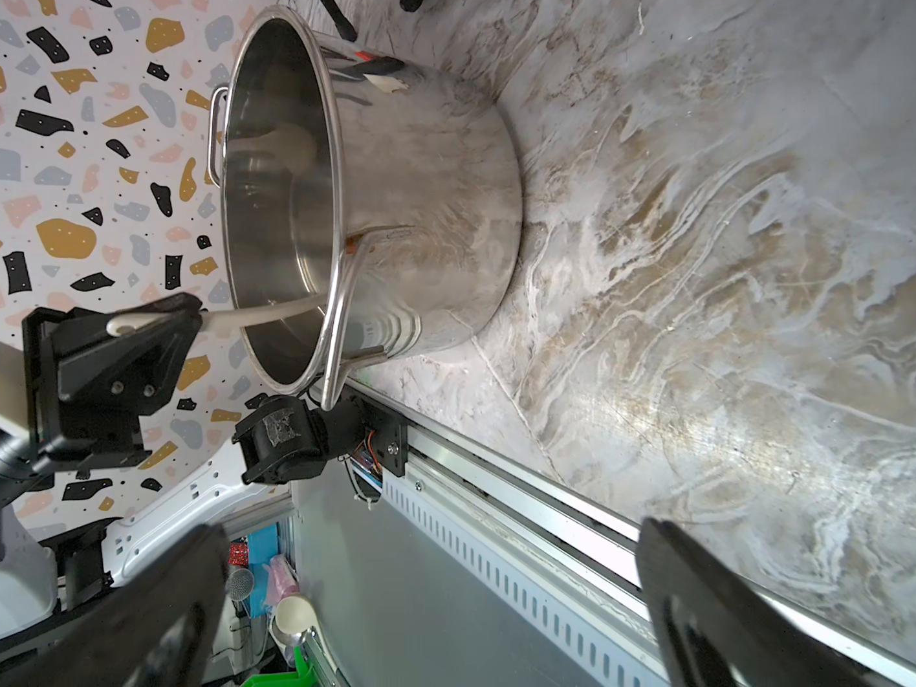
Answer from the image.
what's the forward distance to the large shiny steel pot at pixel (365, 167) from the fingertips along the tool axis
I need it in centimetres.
18.9 centimetres

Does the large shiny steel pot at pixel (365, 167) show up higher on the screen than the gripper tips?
yes

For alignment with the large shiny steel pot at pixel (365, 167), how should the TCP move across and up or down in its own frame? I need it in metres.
left 0.042 metres; up 0.038 metres

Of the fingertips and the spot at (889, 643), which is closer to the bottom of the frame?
the spot at (889, 643)

